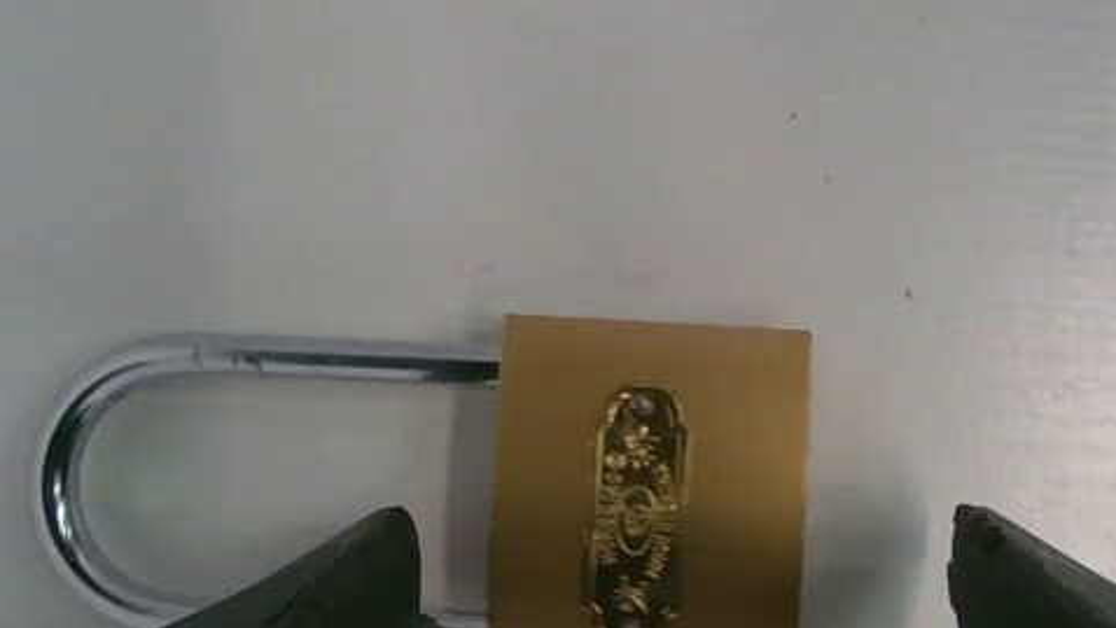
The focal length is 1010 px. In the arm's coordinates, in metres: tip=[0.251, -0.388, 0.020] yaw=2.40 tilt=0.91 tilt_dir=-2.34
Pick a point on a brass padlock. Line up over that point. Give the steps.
Brass padlock: pixel (657, 409)
Where the gripper would land: (683, 532)
Offset right in the picture ≈ -0.003 m
Offset up in the picture ≈ 0.019 m
Picture right, in the arm's axes = (cos(yaw), sin(yaw)) = (cos(2.40), sin(2.40)) = (-0.737, 0.675)
Picture up, in the arm's axes = (-sin(yaw), cos(yaw)) = (-0.675, -0.737)
Move = offset right × picture right + offset up × picture up = -0.003 × (-0.737, 0.675) + 0.019 × (-0.675, -0.737) = (-0.011, -0.016) m
Goal = tip + move = (0.251, -0.388) + (-0.011, -0.016) = (0.240, -0.404) m
Length of the move = √((-0.011)² + (-0.016)²) = 0.019 m
Lined up before the move (within 0.02 m)? 0.019 < 0.02, so yes
